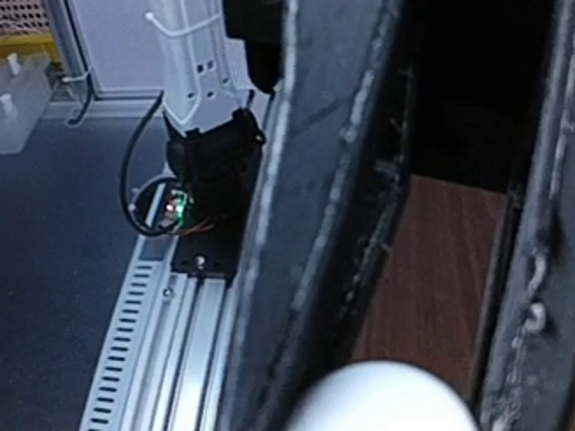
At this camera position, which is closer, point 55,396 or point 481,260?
point 55,396

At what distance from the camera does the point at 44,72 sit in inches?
32.69

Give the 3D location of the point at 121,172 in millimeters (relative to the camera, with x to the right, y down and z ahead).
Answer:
(-203, -52, 712)

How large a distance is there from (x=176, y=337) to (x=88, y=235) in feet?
0.595

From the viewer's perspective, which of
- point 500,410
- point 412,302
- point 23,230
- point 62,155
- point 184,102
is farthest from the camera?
point 62,155

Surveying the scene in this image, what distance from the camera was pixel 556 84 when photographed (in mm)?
48

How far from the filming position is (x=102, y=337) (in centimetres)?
57.0

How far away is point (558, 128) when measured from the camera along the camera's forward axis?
1.82 inches

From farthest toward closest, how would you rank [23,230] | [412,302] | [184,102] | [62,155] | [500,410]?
[62,155], [23,230], [412,302], [184,102], [500,410]

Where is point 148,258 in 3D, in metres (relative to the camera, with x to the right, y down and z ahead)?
(-0.151, 0.046, 0.632)

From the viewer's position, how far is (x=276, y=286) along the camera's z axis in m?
0.047

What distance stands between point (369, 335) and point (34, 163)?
1.638 feet

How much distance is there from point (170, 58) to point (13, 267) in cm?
32.5

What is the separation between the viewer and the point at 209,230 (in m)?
0.632

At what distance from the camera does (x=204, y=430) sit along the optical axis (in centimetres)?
50.0

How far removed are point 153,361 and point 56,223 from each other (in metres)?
0.235

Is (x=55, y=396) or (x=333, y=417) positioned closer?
(x=333, y=417)

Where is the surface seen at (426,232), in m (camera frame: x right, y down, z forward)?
(0.149, 0.018, 0.628)

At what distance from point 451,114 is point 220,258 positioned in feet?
1.711

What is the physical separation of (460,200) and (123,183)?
1.291 feet

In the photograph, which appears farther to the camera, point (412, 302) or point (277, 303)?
point (412, 302)

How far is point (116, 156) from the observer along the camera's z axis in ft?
2.448

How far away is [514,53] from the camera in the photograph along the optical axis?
87 mm
